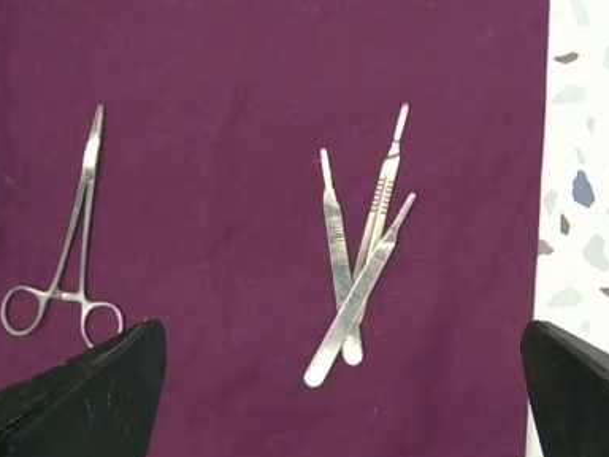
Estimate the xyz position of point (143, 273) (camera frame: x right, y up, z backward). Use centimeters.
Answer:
(-9.3, -2.7, -36.8)

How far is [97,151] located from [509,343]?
0.866 feet

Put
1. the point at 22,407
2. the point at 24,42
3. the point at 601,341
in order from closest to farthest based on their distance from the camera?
the point at 22,407 < the point at 601,341 < the point at 24,42

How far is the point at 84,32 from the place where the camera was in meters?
0.374

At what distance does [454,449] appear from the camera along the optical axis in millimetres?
353

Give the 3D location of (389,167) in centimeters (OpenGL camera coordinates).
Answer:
(4.9, 3.5, -36.1)

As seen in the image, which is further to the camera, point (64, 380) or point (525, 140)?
point (525, 140)

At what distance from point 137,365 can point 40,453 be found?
4.1 centimetres

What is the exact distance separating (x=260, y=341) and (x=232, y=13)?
190 mm

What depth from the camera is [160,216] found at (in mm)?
368

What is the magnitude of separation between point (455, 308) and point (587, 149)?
0.397 ft

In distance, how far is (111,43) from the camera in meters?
0.373

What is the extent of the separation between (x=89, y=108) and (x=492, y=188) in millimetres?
237

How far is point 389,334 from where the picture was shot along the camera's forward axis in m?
0.358

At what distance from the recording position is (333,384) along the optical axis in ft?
1.176

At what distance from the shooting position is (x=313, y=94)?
365 mm

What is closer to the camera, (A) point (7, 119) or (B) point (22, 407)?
(B) point (22, 407)

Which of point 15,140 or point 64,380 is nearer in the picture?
point 64,380

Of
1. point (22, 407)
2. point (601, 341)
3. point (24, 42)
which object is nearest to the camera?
point (22, 407)

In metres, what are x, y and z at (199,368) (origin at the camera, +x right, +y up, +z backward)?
(-0.061, -0.082, -0.364)

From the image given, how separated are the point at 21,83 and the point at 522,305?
1.043 ft

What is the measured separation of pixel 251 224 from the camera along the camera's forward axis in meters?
0.365

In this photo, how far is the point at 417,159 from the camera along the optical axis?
1.183 feet
